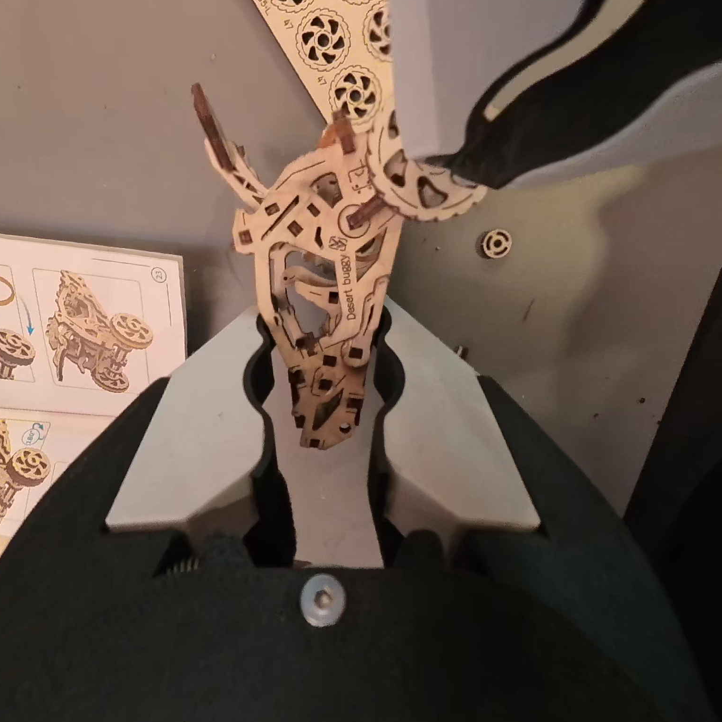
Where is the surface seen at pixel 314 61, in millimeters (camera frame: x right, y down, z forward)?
(-20, -123, 146)

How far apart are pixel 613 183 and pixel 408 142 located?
152mm

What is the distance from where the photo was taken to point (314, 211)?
0.105 meters

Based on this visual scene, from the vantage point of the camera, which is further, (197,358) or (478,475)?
(197,358)

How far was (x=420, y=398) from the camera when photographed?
0.089 meters

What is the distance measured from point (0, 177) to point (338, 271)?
164 millimetres

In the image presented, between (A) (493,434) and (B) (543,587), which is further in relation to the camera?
(A) (493,434)

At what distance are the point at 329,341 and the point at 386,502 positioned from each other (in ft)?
0.184

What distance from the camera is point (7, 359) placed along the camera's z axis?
0.156 metres

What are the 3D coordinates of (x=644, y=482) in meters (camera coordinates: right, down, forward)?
(0.151, 0.063, 0.226)

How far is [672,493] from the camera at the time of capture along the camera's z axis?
9.05 inches

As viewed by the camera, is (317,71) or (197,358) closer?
(197,358)

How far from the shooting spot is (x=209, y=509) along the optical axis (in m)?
0.063

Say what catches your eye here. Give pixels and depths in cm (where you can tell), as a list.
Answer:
- dark axle peg (367,217): 10.4 cm
- small wooden ring (494,244)
- wooden spoked wheel (427,192): 9.2 cm
- open instruction booklet (20,324): 14.9 cm
- wooden buggy model (314,270)

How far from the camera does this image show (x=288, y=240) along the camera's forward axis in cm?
10.6

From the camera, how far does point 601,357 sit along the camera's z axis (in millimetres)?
201

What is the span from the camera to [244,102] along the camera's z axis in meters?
0.150

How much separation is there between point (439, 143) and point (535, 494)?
62 millimetres
